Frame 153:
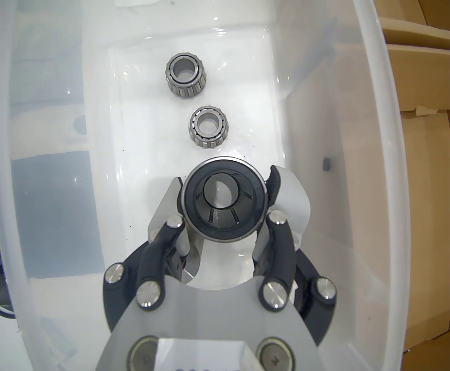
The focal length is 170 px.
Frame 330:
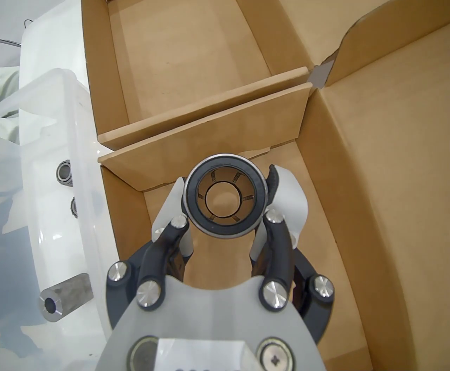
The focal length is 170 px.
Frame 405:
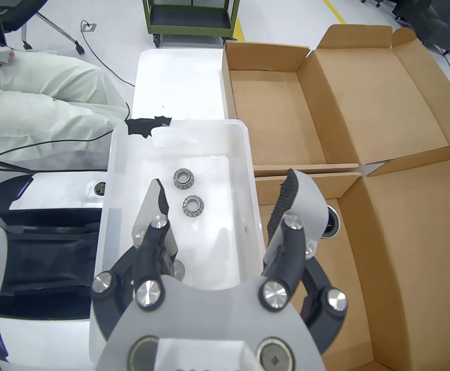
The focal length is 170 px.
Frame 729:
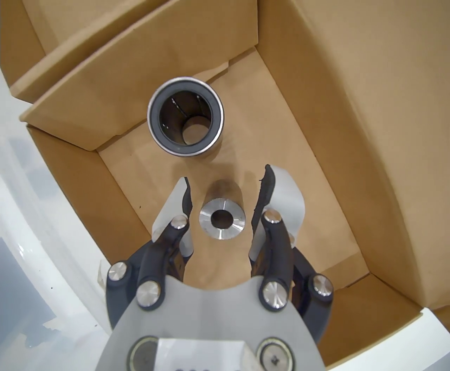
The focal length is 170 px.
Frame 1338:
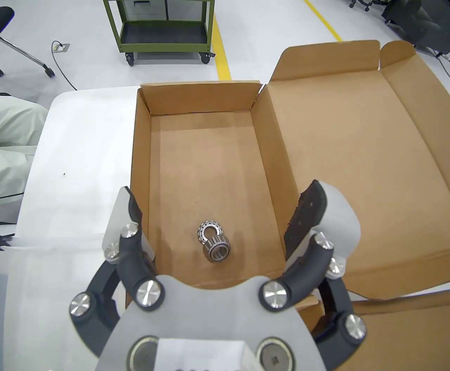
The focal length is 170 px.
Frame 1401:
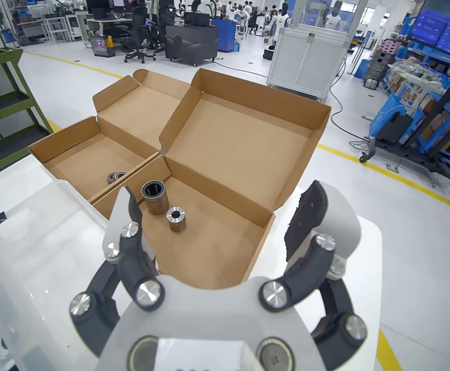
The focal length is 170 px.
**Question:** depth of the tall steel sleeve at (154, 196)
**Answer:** About 352 millimetres.

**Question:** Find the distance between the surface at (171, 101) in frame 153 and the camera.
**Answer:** 166 millimetres or so.

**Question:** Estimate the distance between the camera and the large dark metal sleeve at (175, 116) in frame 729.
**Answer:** Roughly 140 millimetres from the viewpoint.

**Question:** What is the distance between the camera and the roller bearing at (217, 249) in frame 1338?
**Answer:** 222 millimetres or so.

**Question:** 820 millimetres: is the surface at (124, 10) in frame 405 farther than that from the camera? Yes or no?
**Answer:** yes

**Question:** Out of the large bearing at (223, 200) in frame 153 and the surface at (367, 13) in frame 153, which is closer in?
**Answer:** The surface at (367, 13) in frame 153 is closer.

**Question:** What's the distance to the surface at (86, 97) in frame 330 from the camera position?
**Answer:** It's roughly 160 millimetres from the lens.

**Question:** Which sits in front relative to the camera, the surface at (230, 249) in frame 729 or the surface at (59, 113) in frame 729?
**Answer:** I'd say the surface at (59, 113) in frame 729.

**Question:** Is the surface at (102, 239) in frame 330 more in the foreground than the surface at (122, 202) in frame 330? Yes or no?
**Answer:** yes

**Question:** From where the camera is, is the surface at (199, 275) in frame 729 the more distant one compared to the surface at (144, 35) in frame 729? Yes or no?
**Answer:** yes

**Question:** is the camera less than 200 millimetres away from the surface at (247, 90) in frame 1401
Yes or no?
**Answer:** no

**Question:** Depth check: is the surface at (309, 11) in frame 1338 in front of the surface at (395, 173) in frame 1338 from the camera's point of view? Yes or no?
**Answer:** no

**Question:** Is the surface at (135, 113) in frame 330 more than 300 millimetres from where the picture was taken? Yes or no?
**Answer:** no

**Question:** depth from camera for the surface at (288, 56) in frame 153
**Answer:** That's 146 millimetres.

